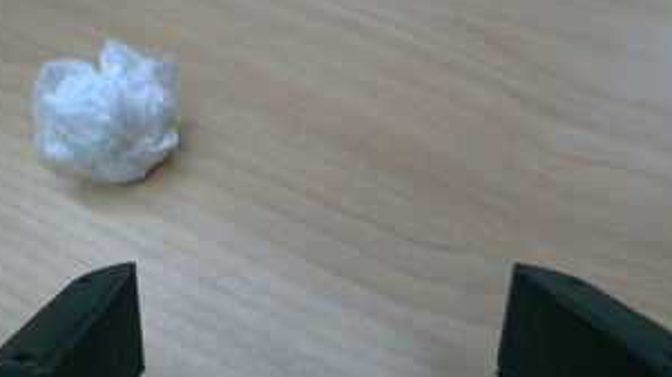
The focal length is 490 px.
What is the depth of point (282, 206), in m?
0.141
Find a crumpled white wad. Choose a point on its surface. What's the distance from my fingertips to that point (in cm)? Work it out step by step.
Where the fingertips would meet: at (316, 286), depth ≈ 11.2 cm
Crumpled white wad: at (106, 112), depth ≈ 12.4 cm
Ahead = object depth − fingertip depth = 12.4 − 11.2 = 1.2 cm
Right of the fingertips ≈ -5.3 cm
Down from the fingertips ≈ -4.4 cm
Total distance = √(ahead² + right² + down²) = √(1.2² + (-5.3)² + (-4.4)²) = 7.0 cm
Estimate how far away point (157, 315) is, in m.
0.127
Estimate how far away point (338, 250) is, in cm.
13.4
